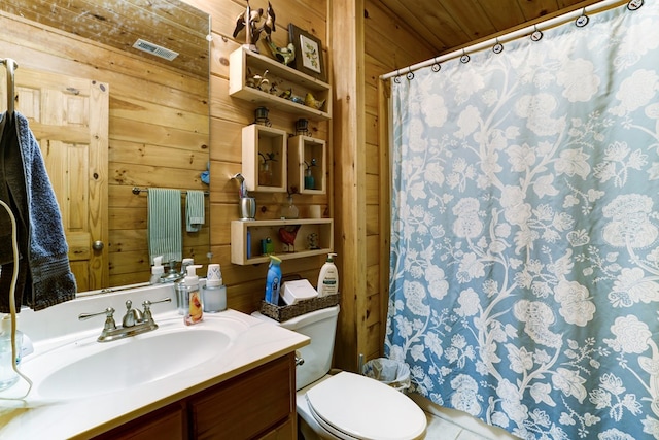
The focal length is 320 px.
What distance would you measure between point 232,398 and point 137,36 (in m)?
1.18

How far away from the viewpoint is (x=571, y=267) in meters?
1.26

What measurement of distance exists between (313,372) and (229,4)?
1578 mm

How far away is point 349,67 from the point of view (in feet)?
5.40

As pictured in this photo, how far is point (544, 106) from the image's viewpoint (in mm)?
1318

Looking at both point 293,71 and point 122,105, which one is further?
point 293,71

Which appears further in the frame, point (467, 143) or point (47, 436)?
point (467, 143)

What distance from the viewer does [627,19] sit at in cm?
116

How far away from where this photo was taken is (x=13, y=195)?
0.68 meters

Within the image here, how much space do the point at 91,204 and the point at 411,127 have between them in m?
1.44

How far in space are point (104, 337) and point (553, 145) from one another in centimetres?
173

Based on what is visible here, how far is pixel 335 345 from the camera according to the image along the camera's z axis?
5.74ft

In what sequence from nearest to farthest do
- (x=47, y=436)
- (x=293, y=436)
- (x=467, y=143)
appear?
1. (x=47, y=436)
2. (x=293, y=436)
3. (x=467, y=143)

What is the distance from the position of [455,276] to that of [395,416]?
2.32 feet

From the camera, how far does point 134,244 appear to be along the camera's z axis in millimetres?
1071

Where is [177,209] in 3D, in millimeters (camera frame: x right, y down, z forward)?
(-559, -38, 1169)

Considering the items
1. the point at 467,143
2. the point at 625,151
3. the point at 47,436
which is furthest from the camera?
the point at 467,143

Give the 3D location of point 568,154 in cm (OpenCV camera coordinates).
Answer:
(95, -26, 126)

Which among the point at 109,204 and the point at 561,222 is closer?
the point at 109,204

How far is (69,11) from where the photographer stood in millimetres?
955

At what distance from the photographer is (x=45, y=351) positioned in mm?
829

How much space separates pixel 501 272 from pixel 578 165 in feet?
1.71

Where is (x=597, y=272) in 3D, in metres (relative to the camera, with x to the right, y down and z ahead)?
(1.02, 0.20, 1.21)
